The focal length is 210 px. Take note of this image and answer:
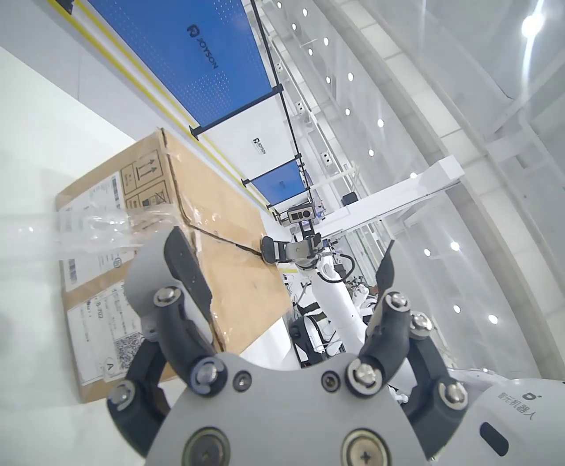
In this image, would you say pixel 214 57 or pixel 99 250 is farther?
pixel 214 57

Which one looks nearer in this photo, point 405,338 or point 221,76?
point 405,338

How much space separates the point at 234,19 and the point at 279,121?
44.26 inches

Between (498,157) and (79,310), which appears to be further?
(498,157)

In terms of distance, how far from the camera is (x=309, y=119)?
22.870 ft

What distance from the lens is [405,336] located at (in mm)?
71

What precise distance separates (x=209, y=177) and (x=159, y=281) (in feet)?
0.767

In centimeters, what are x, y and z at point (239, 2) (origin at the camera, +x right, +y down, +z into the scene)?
(-36.4, -173.3, 146.1)

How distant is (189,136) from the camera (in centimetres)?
221.4

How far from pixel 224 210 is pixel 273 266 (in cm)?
20.9

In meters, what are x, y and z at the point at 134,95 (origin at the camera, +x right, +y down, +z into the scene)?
(-1.197, -1.079, 1.569)

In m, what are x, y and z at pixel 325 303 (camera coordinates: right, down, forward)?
(0.102, 0.184, 0.554)

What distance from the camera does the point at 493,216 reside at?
376.3 centimetres

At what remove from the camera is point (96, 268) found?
20.0cm

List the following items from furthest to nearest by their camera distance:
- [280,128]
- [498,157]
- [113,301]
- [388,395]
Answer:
1. [498,157]
2. [280,128]
3. [113,301]
4. [388,395]

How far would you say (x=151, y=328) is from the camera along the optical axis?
7.7 cm

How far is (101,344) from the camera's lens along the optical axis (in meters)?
0.185

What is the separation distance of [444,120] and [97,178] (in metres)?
5.696

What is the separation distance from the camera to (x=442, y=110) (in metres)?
4.186

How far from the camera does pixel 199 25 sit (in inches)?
60.20

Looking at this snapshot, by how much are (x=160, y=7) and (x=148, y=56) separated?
0.382 m

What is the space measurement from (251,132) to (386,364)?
295.3 centimetres

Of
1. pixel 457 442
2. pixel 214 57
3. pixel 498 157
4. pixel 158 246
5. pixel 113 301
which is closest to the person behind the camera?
pixel 158 246
